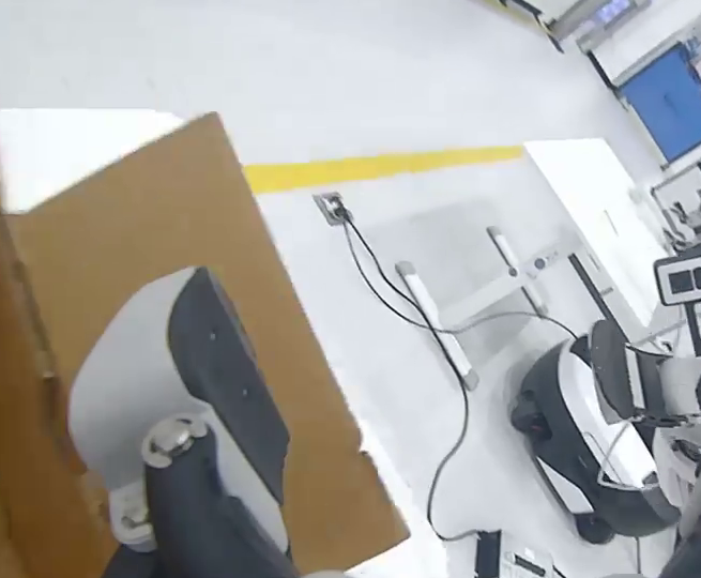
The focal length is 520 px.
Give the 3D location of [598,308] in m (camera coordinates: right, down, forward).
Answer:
(1.431, 0.120, 2.779)

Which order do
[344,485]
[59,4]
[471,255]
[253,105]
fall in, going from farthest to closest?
1. [471,255]
2. [253,105]
3. [59,4]
4. [344,485]

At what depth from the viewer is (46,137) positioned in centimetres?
50.1

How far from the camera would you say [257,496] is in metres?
0.089

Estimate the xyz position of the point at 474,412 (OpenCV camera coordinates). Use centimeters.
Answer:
(40.9, 41.9, 168.4)

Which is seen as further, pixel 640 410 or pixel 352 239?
pixel 352 239

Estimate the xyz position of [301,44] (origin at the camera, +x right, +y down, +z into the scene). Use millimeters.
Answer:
(-201, -980, 2120)

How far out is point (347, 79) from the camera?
2.218 meters

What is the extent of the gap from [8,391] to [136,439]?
281 millimetres

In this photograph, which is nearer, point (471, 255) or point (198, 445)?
point (198, 445)

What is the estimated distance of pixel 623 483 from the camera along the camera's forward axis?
151.2 centimetres

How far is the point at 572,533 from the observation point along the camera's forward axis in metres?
1.674

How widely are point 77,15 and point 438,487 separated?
63.43 inches

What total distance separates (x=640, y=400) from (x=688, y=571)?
0.821 feet

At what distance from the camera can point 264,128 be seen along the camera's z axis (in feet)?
5.752

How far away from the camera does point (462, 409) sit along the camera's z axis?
1658 millimetres

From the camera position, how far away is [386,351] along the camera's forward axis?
1.586 meters

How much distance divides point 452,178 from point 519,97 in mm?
1686

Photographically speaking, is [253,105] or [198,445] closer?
[198,445]

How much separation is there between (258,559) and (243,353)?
0.049m

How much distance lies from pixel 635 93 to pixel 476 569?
6.107 meters

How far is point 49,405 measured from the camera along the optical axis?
0.284 meters

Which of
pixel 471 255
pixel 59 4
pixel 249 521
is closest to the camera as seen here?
pixel 249 521
